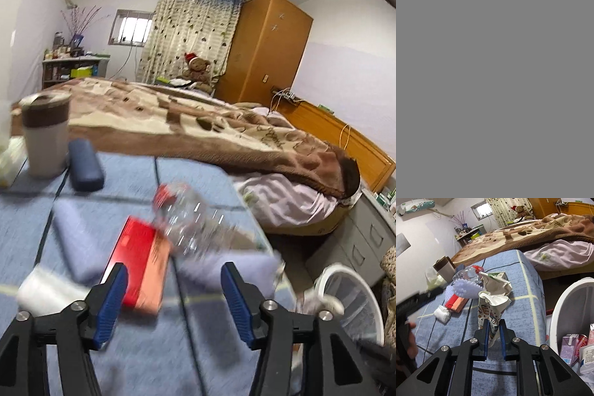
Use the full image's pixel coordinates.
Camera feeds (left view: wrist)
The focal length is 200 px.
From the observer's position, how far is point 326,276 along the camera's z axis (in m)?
0.281

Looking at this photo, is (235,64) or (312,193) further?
(235,64)

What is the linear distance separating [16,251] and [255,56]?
2.210 m

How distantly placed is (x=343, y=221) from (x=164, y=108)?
106.3cm

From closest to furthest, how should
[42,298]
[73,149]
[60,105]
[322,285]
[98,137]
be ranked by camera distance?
[42,298]
[60,105]
[322,285]
[73,149]
[98,137]

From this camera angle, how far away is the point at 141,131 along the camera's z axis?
2.041ft

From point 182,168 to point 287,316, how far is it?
1.181 ft

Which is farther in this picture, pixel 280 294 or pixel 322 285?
pixel 322 285

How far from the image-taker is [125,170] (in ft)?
1.109

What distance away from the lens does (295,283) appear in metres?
0.914

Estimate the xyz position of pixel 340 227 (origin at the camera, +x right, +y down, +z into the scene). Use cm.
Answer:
(75.7, 13.0, 85.0)

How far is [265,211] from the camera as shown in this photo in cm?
61.3

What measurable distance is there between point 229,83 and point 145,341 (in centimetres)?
248.8

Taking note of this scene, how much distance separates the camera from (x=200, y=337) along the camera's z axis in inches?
6.48

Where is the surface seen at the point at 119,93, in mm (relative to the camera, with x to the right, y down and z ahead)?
(-421, -605, 962)

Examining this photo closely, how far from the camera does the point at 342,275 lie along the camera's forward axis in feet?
1.021

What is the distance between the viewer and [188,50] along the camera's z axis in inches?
80.86
